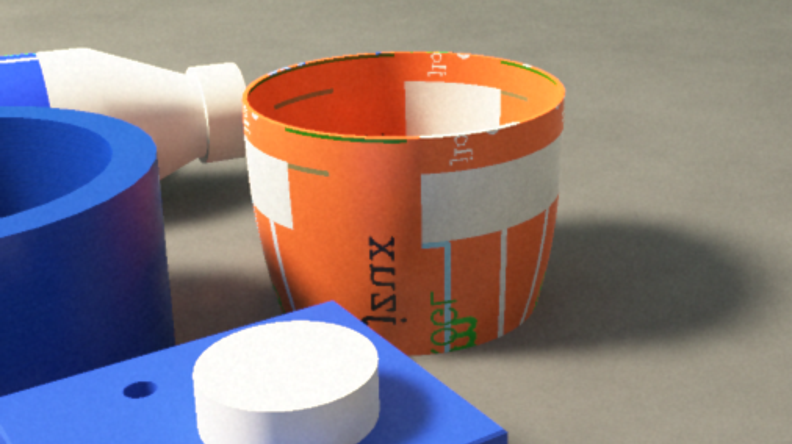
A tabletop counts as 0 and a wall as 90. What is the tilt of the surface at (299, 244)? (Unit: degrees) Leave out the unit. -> 85
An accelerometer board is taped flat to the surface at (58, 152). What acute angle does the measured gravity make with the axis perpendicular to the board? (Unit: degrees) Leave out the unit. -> 90
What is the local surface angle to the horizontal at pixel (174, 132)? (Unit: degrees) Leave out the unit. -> 87
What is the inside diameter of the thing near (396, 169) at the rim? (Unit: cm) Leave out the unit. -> 7.4
